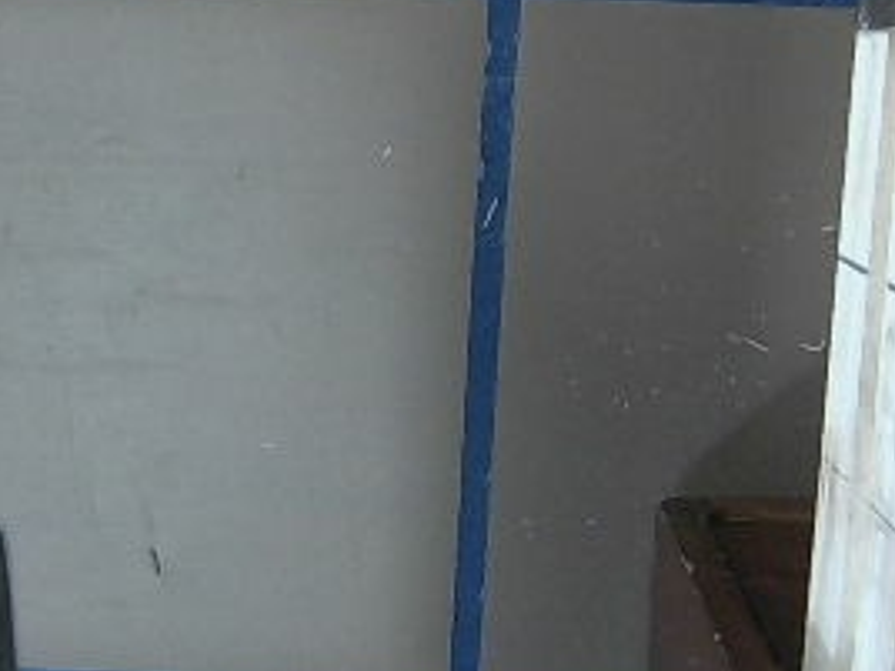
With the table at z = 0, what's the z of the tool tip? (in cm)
About 32.6 cm.
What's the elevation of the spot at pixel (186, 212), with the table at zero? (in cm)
About 0.0 cm.
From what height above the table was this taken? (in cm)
About 47.7 cm.
